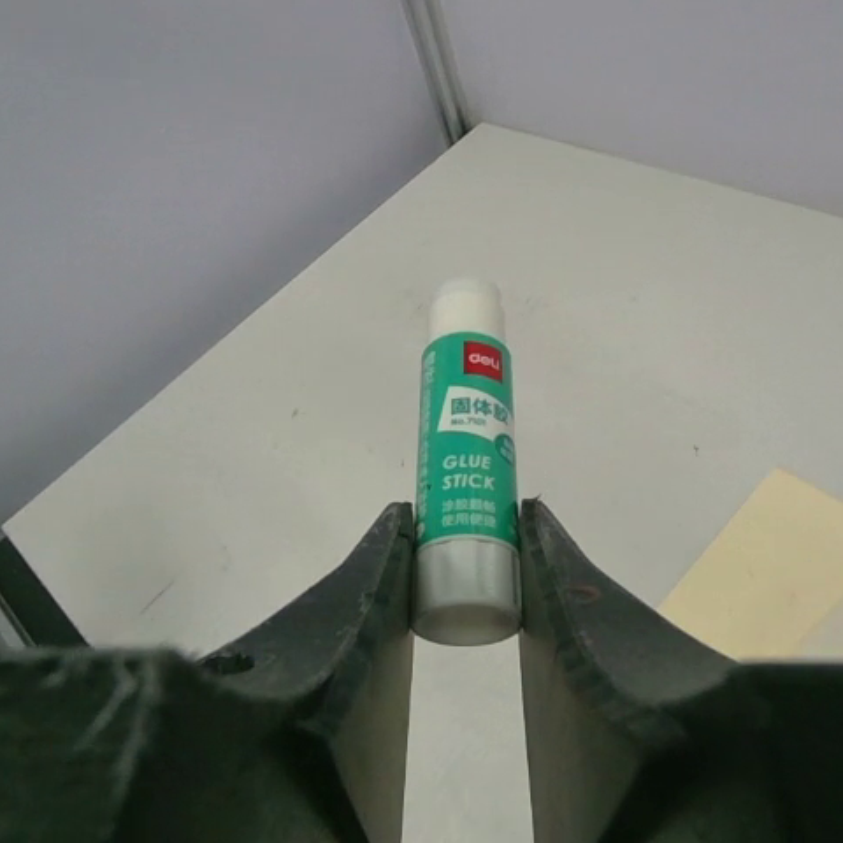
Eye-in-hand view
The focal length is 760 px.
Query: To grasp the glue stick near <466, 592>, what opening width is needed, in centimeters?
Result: ~1.7 centimeters.
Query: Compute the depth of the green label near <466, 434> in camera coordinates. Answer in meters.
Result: ~0.140 meters.
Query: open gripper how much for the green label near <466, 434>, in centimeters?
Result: ~1.7 centimeters.
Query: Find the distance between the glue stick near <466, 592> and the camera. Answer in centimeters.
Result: ~12.5 centimeters.
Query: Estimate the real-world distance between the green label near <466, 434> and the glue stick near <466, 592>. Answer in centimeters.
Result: ~3.0 centimeters.
